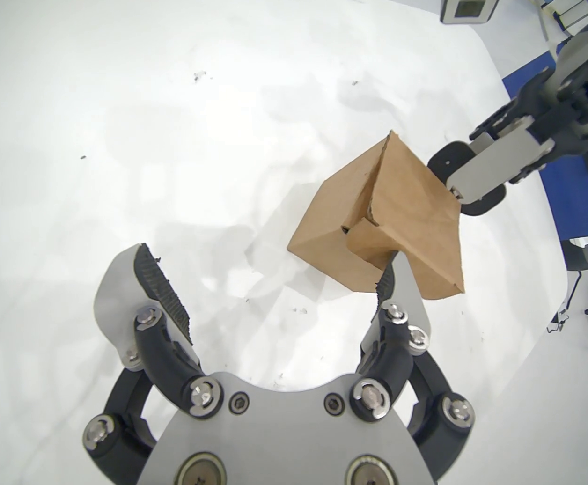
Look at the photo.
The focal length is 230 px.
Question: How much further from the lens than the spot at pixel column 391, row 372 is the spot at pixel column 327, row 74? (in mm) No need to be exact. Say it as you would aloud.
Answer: one hundred eighty-one millimetres

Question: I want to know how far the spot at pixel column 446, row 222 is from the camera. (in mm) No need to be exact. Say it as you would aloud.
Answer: one hundred forty-seven millimetres

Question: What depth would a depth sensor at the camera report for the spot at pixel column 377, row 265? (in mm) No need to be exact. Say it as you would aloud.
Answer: one hundred thirty-seven millimetres

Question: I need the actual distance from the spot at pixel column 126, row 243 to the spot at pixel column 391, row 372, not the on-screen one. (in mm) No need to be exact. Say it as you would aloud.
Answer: one hundred sixty-nine millimetres

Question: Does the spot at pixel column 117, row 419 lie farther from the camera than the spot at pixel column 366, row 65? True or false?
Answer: false

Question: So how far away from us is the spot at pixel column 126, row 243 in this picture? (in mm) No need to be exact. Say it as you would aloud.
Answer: one hundred forty-five millimetres

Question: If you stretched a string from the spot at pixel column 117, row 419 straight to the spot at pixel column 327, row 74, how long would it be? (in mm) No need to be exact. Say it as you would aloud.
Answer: three hundred sixteen millimetres

